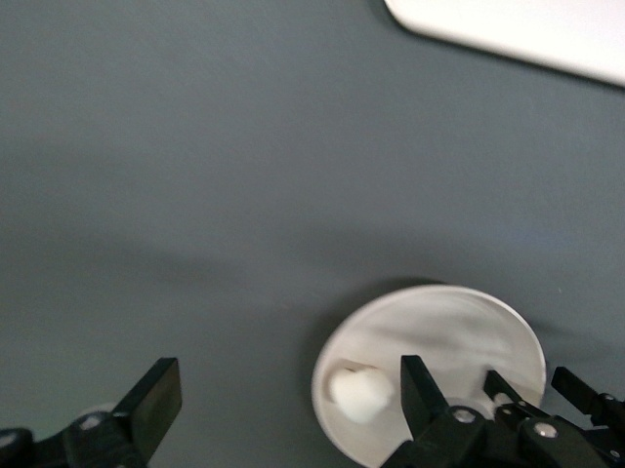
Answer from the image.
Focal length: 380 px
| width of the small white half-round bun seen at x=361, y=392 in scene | 5cm |
